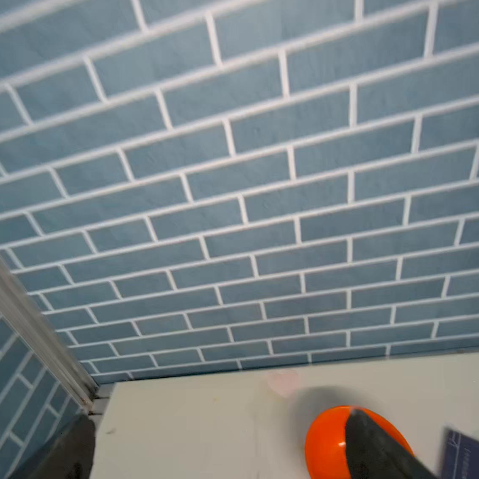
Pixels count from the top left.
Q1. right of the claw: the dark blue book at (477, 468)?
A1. Yes.

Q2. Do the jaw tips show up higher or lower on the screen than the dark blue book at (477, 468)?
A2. Higher.

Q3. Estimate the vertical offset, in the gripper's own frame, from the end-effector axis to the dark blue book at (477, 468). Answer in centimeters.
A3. Down: 25.2 centimeters.

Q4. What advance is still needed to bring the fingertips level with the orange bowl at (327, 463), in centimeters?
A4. 13.6 centimeters.

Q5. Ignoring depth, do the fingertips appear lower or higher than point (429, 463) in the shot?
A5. Higher.

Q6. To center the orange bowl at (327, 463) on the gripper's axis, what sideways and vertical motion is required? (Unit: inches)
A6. Right: 5.1 inches; down: 11.2 inches.

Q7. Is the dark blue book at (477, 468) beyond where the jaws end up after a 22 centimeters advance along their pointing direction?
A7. No.

